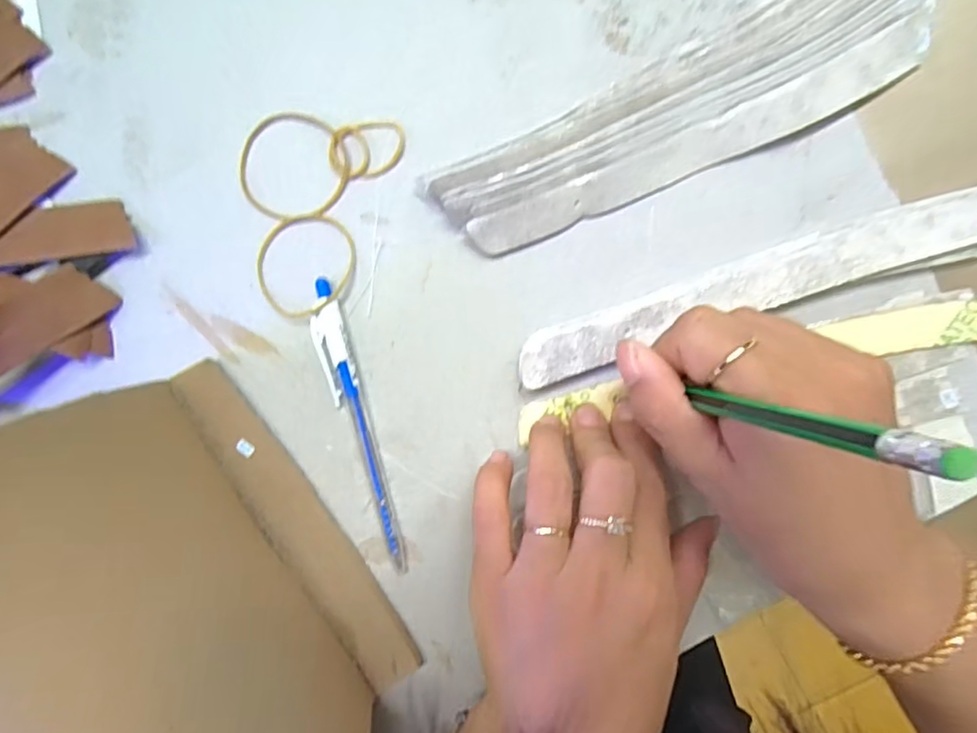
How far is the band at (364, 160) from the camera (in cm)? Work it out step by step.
Edge pixels: (328, 150), (405, 150)
Real size across the view ≈ 3.3 cm
Apparent size = 405 - 328 = 77 px
Focal length ≈ 580 px
Depth = focal length × real size / apparent size = 580 × 3.3 / 77 = 24.9 cm
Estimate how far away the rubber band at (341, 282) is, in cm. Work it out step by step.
Edge pixels: (306, 217), (306, 319)
Real size across the view ≈ 4.5 cm
Apparent size = 319 - 217 = 102 px
Depth = focal length × real size / apparent size = 580 × 4.5 / 102 = 25.6 cm
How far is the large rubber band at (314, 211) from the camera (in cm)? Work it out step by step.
Edge pixels: (239, 181), (346, 181)
Real size across the view ≈ 4.7 cm
Apparent size = 346 - 239 = 107 px
Depth = focal length × real size / apparent size = 580 × 4.7 / 107 = 25.5 cm
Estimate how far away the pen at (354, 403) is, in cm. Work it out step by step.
Edge pixels: (319, 276), (395, 568)
Real size across the view ≈ 13.7 cm
Apparent size = √((395 - 319)² + (568 - 276)²) = 302 px
Depth = focal length × real size / apparent size = 580 × 13.7 / 302 = 26.3 cm
